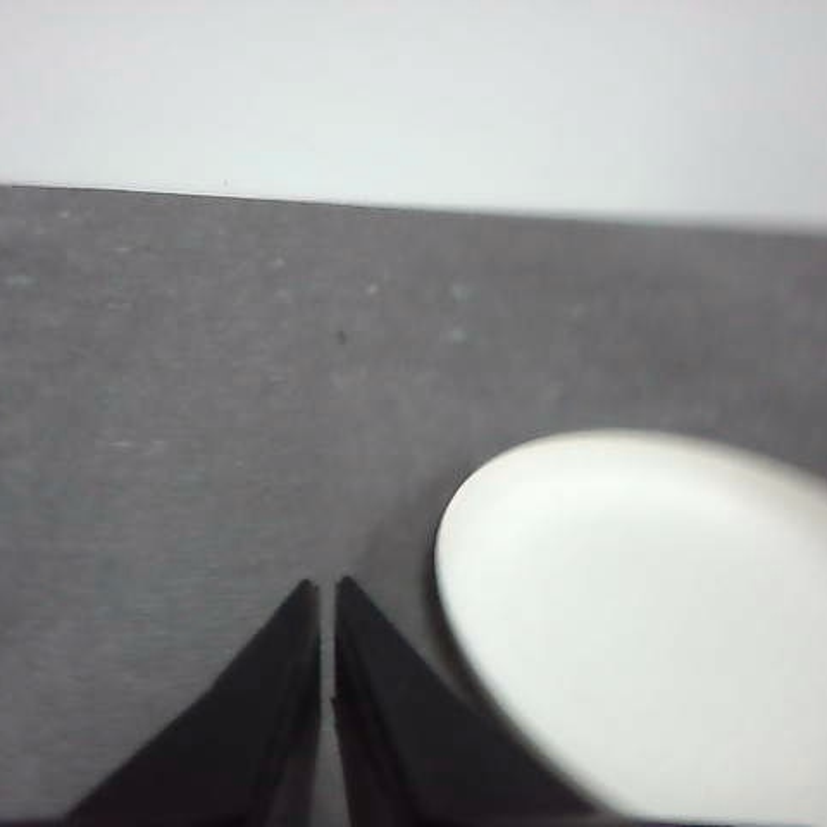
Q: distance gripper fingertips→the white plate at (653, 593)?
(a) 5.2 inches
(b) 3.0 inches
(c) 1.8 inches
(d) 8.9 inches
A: d
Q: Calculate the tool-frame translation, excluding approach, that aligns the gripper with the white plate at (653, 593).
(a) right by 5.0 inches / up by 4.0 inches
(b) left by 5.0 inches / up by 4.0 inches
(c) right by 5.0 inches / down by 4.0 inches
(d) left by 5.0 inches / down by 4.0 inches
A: c
